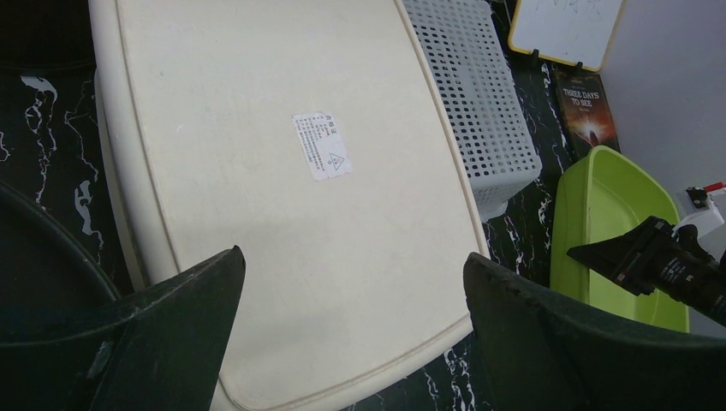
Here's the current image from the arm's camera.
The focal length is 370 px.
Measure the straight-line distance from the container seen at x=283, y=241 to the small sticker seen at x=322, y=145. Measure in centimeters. They're about 7.2cm apart.
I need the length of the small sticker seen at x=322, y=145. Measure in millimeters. I'd put the small sticker seen at x=322, y=145 at 47mm.
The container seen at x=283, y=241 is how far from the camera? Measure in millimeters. Its depth is about 223mm.
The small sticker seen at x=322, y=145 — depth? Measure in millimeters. Looks like 252mm.
